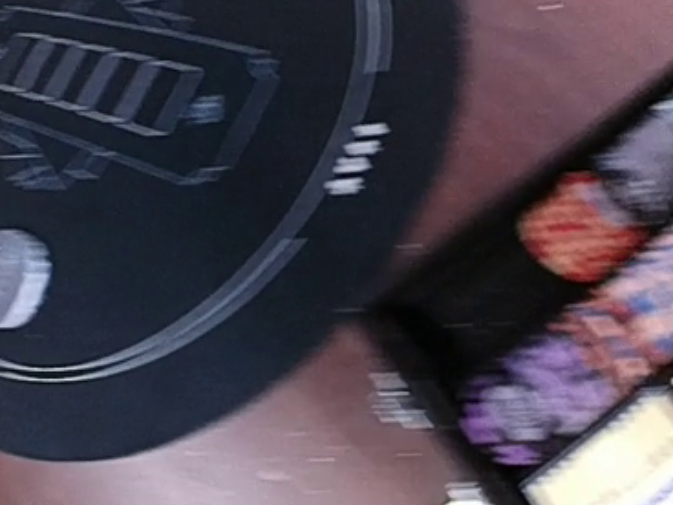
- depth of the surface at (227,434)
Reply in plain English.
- The picture puts the surface at (227,434) at a depth of 29.0 centimeters.
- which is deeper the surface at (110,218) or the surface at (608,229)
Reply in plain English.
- Comparing the surface at (110,218) with the surface at (608,229), the object at greater depth is the surface at (110,218).
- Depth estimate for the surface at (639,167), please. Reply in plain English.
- The surface at (639,167) appears at a camera distance of 23.2 centimeters.
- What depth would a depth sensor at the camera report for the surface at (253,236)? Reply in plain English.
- The camera's distance to the surface at (253,236) comes out to 31.2 centimeters.
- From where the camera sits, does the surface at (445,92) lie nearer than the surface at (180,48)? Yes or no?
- yes
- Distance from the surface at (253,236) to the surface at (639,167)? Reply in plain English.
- Between the surface at (639,167) and the surface at (253,236), the distance is 18.5 centimeters.
